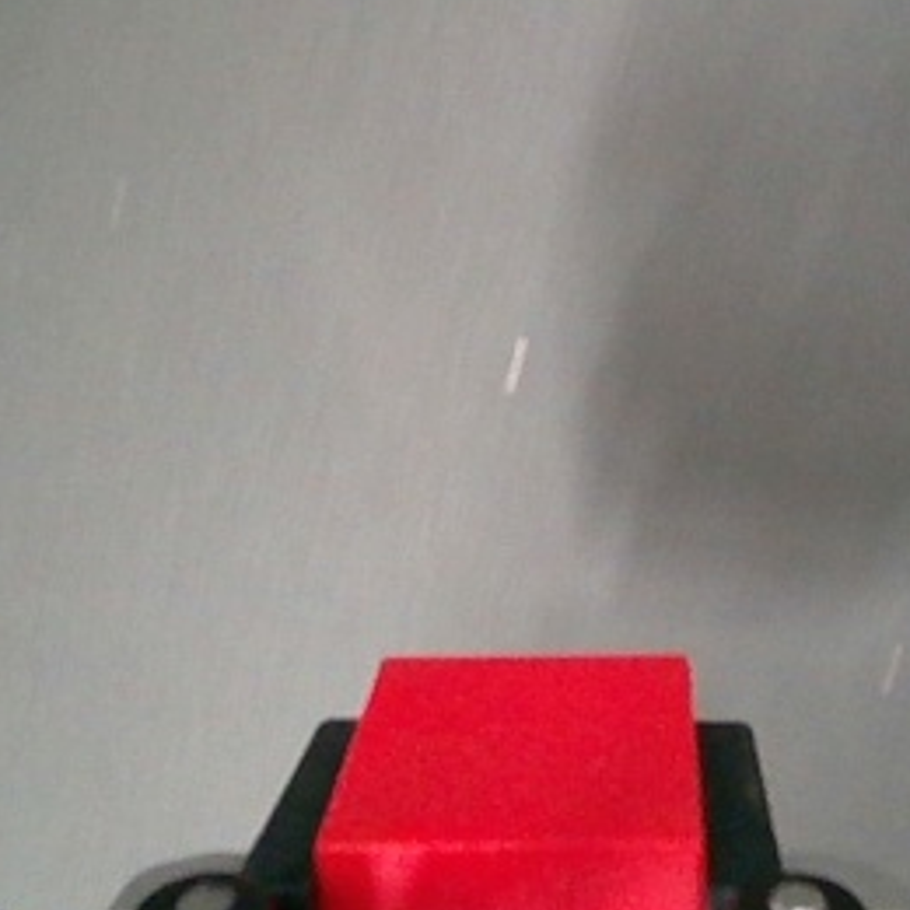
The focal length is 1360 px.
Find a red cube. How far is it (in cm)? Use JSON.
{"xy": [509, 862], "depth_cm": 12.1}
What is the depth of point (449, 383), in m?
0.20
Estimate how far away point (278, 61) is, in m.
0.19
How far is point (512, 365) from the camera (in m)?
0.20
